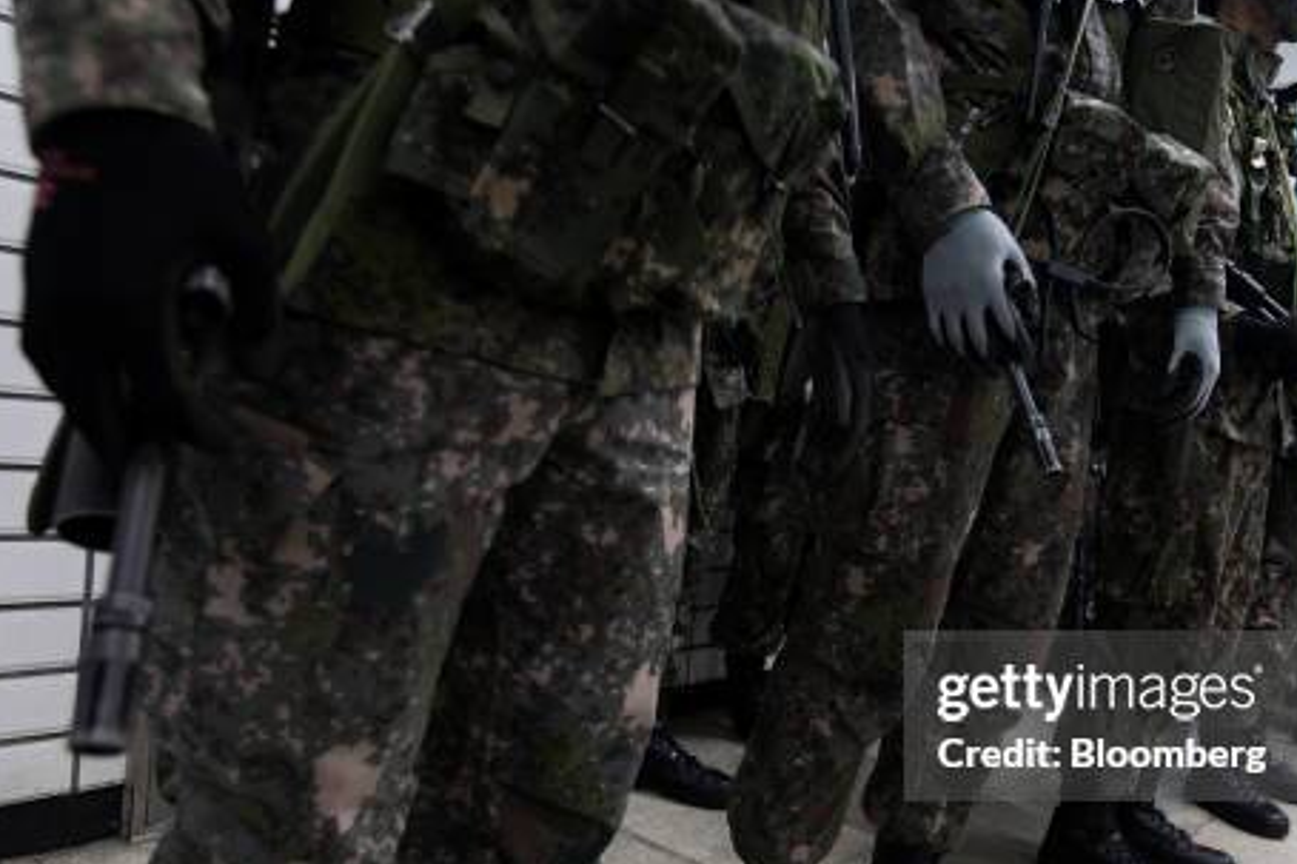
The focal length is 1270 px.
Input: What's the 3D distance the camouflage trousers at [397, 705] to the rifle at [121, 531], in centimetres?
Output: 26.8
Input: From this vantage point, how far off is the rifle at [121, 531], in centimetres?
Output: 81.9
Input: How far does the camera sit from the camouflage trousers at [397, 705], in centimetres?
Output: 101.1
